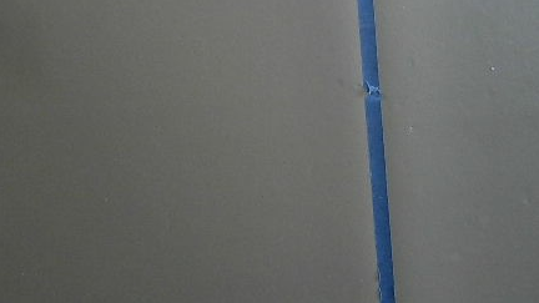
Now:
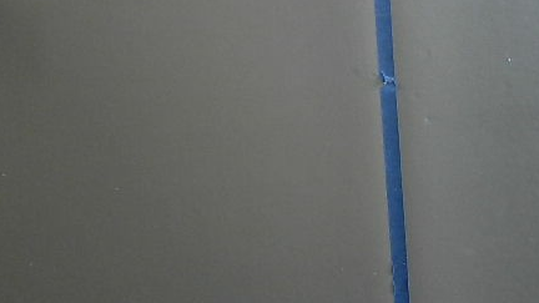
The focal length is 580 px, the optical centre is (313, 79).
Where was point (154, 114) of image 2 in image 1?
[142, 124]
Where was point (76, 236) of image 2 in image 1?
[67, 244]
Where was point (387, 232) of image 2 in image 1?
[373, 239]
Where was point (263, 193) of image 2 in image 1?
[251, 202]
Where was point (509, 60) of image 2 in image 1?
[493, 68]
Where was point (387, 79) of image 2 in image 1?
[371, 88]
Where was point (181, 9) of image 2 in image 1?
[167, 21]
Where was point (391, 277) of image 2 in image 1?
[377, 283]
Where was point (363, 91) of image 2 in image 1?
[348, 100]
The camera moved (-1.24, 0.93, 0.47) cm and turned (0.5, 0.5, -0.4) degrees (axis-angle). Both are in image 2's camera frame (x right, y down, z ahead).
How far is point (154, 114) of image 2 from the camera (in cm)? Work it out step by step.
Match in image 1: (142, 124)
Lens distortion: small
Corrected for the turn = (142, 124) rotated by (-0.5, -0.5, 0.4) degrees = (136, 128)
Disparity in x = 136 − 154 = -18 px
Pixels from centre = 136 − 313 = -177 px
Depth = (focal length × move right − pixels from centre × move ahead) ÷ disparity = (580 × (-1.24) − (-177) × 0.47) ÷ (-18) = (-719.2 − (-83.19)) ÷ (-18) = -636.01 ÷ (-18) = 35.3 cm
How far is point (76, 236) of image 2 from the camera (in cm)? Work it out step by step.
Match in image 1: (67, 244)
Lens distortion: small
Corrected for the turn = (67, 244) rotated by (-0.5, -0.5, 0.4) degrees = (59, 248)
Disparity in x = 59 − 76 = -17 px
Pixels from centre = 59 − 313 = -254 px
Depth = (focal length × move right − pixels from centre × move ahead) ÷ disparity = (580 × (-1.24) − (-254) × 0.47) ÷ (-17) = (-719.2 − (-119.38)) ÷ (-17) = -599.82 ÷ (-17) = 35.3 cm
